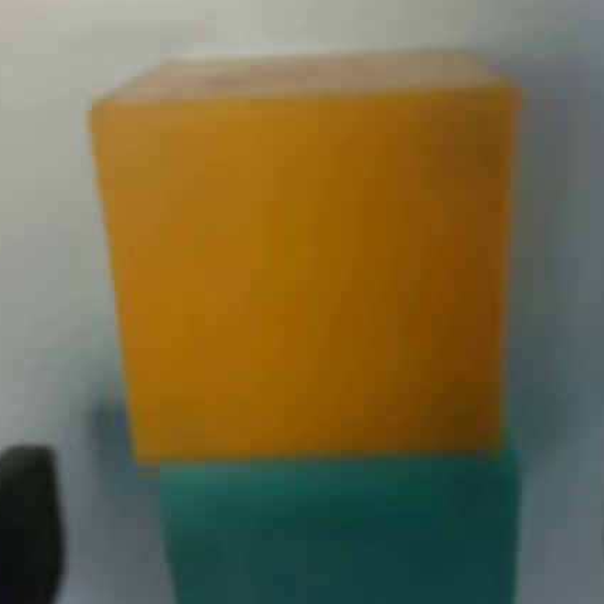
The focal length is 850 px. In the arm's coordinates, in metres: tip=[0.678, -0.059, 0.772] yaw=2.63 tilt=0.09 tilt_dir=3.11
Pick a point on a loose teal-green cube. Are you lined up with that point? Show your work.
Loose teal-green cube: pixel (338, 531)
Where the gripper would land: (325, 493)
Gap right in the picture ~ -0.001 m
Gap up in the picture ~ 0.008 m, after correcting for the viewing angle (in raw pixels, the point is below the landing spot)
Picture right, in the arm's axes = (cos(yaw), sin(yaw)) = (cos(2.63), sin(2.63)) = (-0.872, 0.490)
Picture up, in the arm's axes = (-sin(yaw), cos(yaw)) = (-0.490, -0.872)
Move = gap right * picture right + gap up * picture up = -0.001 * (-0.872, 0.490) + 0.008 * (-0.490, -0.872) = (-0.003, -0.007) m
Target = tip + move = (0.678, -0.059) + (-0.003, -0.007) = (0.675, -0.066) m
Distance to move = sqrt((-0.003)**2 + (-0.007)**2) = 0.008 m
Lined up (within 0.02 m)? 0.008 < 0.02, so yes
